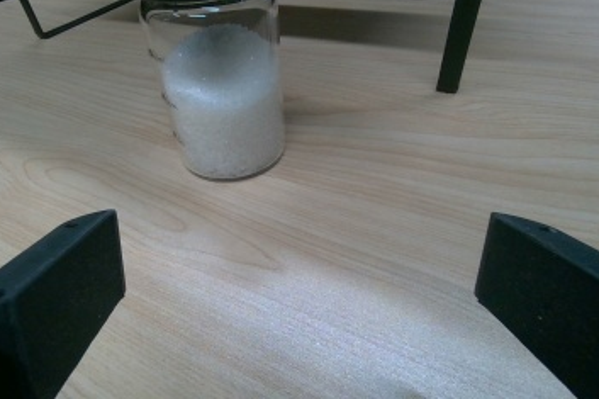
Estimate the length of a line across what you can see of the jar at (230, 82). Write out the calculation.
True span ≈ 6.7 cm
Endpoints: (162, 87), (279, 80)
Span in pixels = √((279 − 162)² + (87 − 80)²) = 117 px
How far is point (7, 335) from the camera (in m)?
0.06
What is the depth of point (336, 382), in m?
0.15
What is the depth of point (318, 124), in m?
0.28
